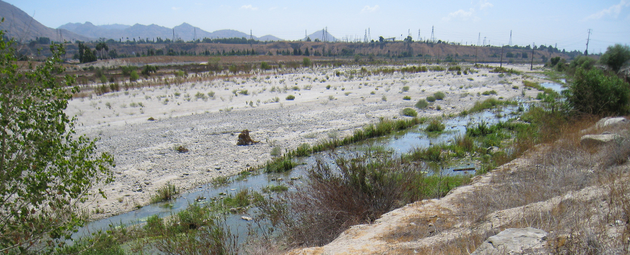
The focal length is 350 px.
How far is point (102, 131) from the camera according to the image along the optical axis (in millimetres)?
15827

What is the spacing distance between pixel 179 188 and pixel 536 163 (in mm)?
9266

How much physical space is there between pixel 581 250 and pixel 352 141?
36.4 ft

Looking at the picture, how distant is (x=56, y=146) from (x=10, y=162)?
47 centimetres

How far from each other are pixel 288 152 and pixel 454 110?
13.8 metres

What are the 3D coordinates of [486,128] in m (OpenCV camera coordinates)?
(7.40, 0.05, 15.02)

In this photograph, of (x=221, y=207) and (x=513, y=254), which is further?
(x=221, y=207)

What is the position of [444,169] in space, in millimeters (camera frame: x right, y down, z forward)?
(3917, 1257, 10534)

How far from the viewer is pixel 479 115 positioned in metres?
20.5

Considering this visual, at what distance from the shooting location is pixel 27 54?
14.5ft

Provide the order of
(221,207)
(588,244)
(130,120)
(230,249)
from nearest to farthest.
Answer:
1. (588,244)
2. (230,249)
3. (221,207)
4. (130,120)

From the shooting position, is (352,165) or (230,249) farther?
(352,165)

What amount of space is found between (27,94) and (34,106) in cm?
16

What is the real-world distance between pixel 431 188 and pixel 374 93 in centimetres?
2107

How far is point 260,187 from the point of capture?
9775 mm

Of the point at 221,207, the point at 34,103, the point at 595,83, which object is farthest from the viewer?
the point at 595,83

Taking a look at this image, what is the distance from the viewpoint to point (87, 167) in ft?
14.4

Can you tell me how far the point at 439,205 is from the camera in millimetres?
6399

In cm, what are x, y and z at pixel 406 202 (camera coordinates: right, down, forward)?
(184, 151, 704)

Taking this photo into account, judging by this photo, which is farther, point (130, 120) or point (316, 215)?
point (130, 120)

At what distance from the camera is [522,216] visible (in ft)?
15.5

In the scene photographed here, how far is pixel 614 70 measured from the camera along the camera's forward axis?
34574 millimetres

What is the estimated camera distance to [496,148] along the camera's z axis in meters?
12.1
